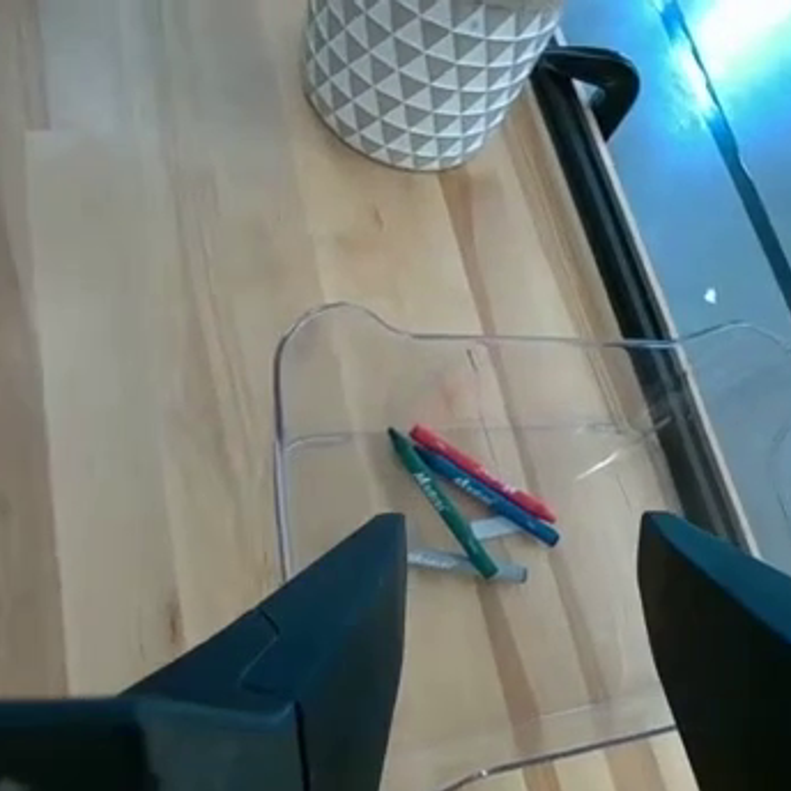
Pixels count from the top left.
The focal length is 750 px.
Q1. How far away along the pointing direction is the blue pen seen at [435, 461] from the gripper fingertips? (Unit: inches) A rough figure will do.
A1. 10 in.

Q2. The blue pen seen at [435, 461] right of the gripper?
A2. Nope.

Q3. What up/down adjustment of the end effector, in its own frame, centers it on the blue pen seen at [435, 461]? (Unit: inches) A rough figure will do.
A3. Down 4 in.

